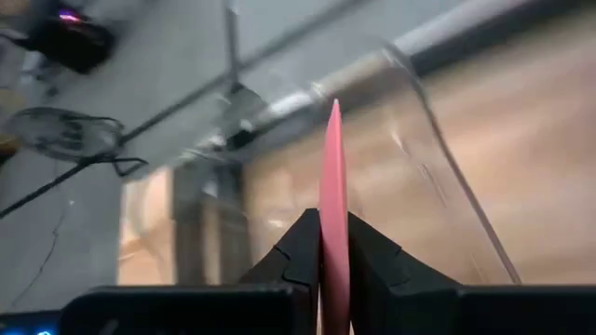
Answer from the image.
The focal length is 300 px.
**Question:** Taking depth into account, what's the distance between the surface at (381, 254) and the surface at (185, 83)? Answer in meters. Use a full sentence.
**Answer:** The distance of the surface at (381, 254) from the surface at (185, 83) is about 2.03 m.

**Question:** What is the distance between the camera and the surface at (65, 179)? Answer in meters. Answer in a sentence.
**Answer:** The distance from the camera to the surface at (65, 179) comes out to 2.21 m.

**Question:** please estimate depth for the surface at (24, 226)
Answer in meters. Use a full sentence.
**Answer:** The surface at (24, 226) lies at roughly 2.28 m from the camera.

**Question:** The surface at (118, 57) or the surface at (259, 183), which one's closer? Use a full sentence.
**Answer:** Of the surface at (259, 183) and the surface at (118, 57), nearest the camera position is the surface at (259, 183).

